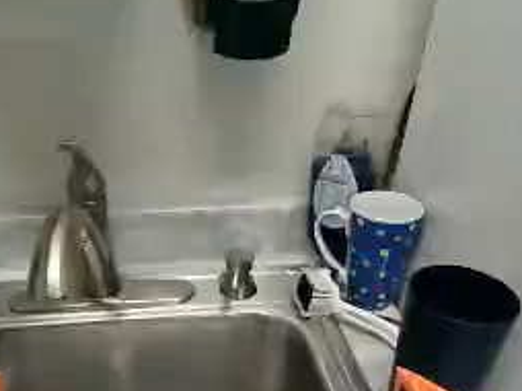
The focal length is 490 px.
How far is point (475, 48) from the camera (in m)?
0.50
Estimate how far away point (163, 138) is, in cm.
69.0
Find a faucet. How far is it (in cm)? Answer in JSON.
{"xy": [72, 266], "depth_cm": 44.2}
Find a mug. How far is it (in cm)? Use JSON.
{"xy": [383, 219], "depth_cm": 58.1}
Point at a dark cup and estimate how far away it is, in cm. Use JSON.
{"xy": [455, 359], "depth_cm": 41.3}
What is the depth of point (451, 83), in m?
0.54
